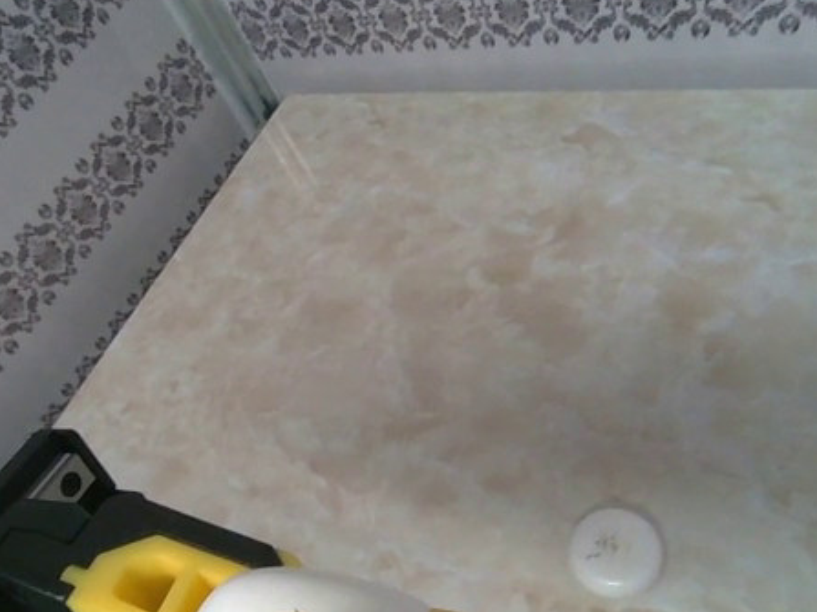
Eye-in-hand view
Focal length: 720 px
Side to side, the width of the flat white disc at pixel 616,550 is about 1.9 inches.
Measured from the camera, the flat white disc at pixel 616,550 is 15.1 inches away.
